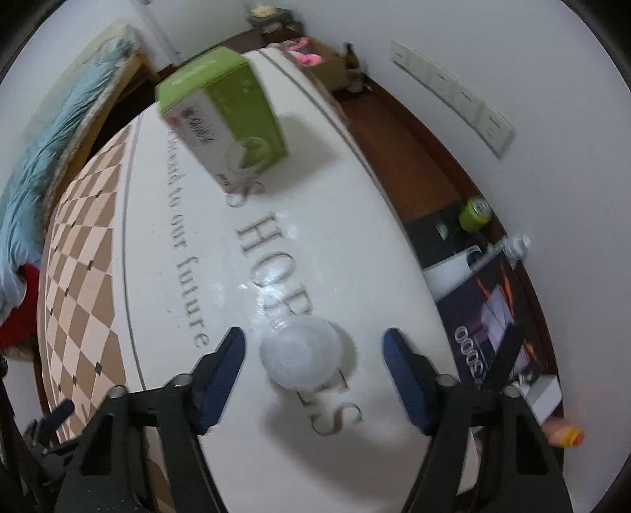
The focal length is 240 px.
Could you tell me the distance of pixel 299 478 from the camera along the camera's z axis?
10.6 centimetres

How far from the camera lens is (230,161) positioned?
14.5 centimetres

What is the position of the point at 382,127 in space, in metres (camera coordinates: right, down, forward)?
(0.221, -0.460, 0.675)

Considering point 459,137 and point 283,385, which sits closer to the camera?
point 283,385

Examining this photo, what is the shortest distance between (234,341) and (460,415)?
91 millimetres

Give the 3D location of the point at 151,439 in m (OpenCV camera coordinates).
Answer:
(-0.126, 0.132, 0.122)

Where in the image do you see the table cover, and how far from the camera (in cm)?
(166,316), 15.1 cm

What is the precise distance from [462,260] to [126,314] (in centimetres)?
60.9

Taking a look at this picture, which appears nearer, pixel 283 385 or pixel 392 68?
pixel 283 385

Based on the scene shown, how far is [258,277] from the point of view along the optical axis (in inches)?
5.75

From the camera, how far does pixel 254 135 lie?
137 mm

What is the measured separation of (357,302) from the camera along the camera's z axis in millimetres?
131

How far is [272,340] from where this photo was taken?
4.97 inches

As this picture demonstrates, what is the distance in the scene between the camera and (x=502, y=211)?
0.438 meters

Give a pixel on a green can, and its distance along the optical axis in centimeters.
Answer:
(475,215), 45.8 centimeters

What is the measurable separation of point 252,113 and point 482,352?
548 millimetres

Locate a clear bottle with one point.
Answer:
(513,247)

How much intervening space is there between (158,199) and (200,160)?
93 mm

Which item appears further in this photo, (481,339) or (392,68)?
(392,68)

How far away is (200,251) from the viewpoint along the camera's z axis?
0.526ft
